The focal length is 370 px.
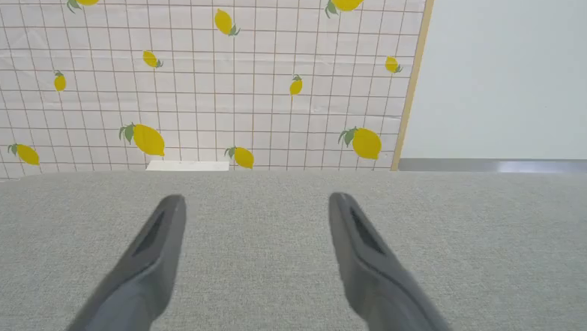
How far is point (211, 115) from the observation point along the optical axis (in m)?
0.950

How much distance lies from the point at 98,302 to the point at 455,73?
125.6 centimetres

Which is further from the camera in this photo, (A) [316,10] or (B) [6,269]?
(A) [316,10]

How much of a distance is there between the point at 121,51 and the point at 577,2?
1256 mm

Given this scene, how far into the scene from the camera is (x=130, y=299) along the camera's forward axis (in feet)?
0.230

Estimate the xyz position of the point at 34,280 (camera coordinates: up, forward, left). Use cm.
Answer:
(-9.5, 27.2, 21.4)

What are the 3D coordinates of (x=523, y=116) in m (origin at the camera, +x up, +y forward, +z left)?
(0.155, 1.269, -0.730)

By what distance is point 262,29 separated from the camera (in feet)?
2.866

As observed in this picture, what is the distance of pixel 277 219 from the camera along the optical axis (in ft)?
1.212

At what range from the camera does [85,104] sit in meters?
0.892

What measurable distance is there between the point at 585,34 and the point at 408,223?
1169mm

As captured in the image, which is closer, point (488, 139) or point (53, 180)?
point (53, 180)

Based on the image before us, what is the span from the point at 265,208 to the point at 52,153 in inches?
33.23

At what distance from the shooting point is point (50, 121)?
89.9 centimetres

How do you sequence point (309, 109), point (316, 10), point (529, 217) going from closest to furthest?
point (529, 217), point (316, 10), point (309, 109)

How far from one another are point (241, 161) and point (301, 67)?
0.300 m

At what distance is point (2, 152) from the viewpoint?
0.919 m

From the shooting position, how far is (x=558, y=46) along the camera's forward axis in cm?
118.0

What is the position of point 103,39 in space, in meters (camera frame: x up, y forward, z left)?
(0.303, 0.827, 0.452)

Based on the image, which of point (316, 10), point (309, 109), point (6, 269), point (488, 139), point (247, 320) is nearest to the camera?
point (247, 320)

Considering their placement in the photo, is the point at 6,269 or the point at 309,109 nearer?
the point at 6,269

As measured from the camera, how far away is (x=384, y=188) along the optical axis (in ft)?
1.507

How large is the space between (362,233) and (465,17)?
1188mm
